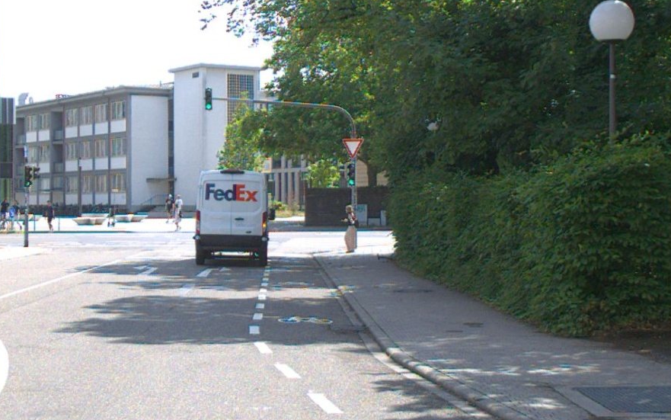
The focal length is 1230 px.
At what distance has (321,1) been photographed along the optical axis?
32.6m

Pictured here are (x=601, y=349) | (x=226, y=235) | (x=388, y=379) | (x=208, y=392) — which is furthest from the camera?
(x=226, y=235)

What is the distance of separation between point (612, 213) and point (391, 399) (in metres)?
5.28

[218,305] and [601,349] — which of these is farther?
[218,305]

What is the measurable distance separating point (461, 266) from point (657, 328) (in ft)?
29.6

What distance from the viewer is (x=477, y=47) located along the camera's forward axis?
23992 mm

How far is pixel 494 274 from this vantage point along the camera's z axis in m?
20.4

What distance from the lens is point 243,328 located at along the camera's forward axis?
52.3 ft

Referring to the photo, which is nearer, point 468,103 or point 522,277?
point 522,277

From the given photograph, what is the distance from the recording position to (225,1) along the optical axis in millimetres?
34972

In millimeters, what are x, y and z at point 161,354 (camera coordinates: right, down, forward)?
(-1845, 1463, 12990)

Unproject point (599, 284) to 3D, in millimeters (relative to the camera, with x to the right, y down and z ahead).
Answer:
(3131, 851, 15069)

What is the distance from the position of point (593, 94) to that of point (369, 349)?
27.8 feet

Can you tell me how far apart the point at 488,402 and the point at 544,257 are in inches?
231

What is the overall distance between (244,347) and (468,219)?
33.2 feet

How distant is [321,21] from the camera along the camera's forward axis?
32957 mm

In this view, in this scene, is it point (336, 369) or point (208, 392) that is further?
point (336, 369)

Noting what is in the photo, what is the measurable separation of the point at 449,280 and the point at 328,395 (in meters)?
15.0

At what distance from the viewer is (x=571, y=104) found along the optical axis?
21801mm

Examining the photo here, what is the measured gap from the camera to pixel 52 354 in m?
12.8

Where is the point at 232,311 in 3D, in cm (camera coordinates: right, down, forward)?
(-156, 147, 1866)

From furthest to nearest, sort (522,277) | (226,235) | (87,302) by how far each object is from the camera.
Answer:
(226,235) → (87,302) → (522,277)

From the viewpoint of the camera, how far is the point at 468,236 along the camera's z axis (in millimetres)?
22385
